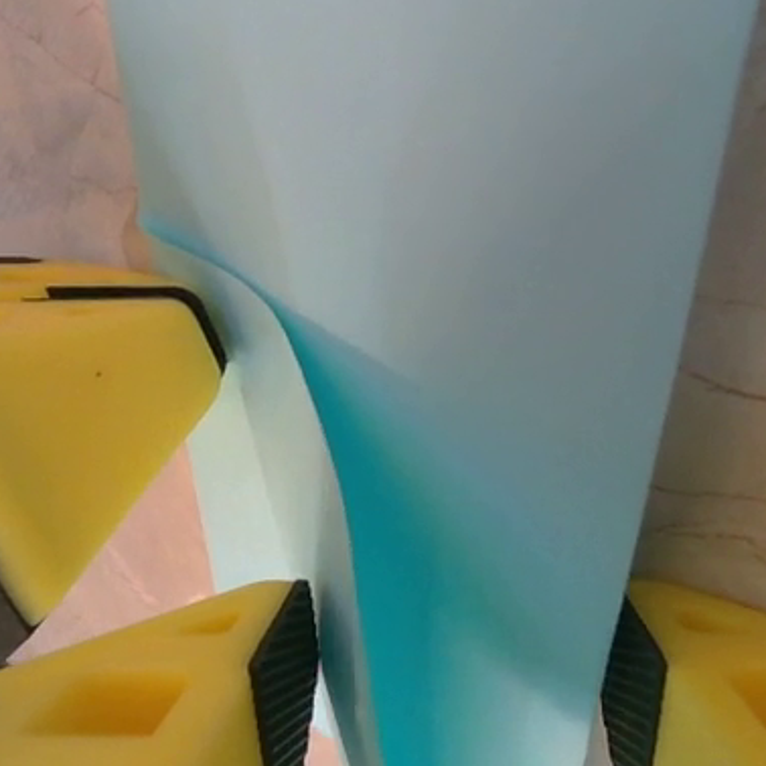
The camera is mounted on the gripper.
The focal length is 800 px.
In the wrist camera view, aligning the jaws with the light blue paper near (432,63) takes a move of 0 centimeters left and 6 centimeters up.
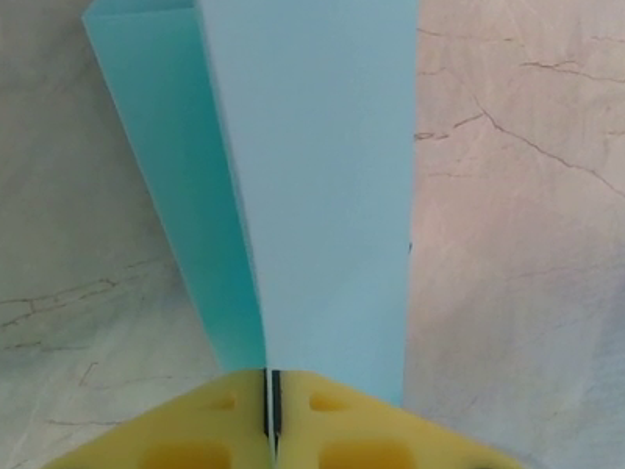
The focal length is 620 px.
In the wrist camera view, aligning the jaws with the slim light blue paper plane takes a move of 0 centimeters left and 4 centimeters up.
